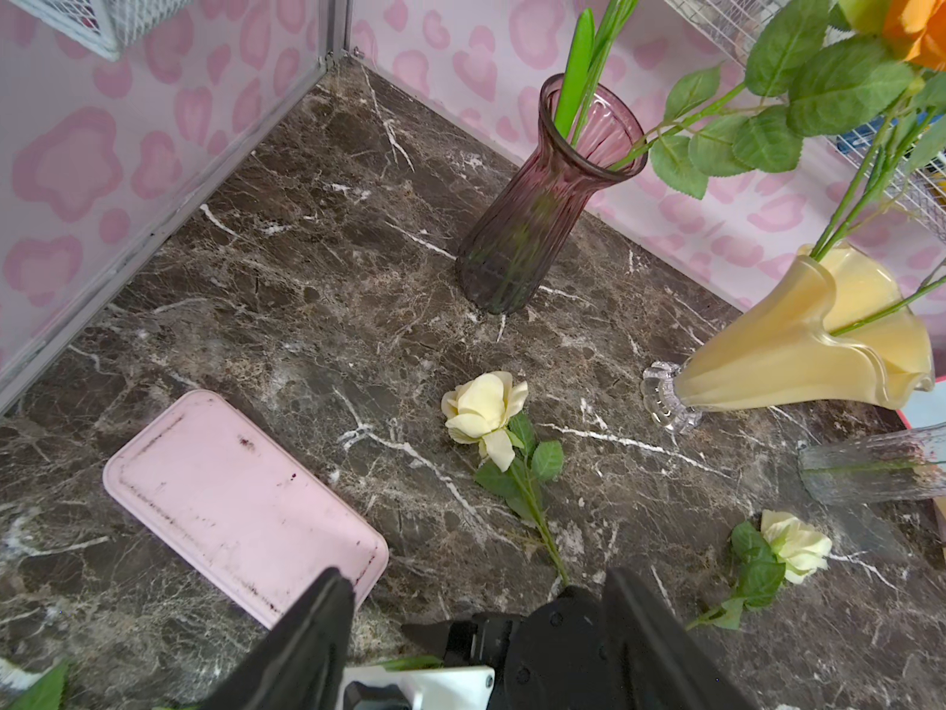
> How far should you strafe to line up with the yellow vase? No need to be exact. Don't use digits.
right twenty-seven centimetres
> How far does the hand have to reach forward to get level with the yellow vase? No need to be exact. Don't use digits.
twenty-six centimetres
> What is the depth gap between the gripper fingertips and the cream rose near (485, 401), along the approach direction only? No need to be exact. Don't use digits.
twenty-six centimetres
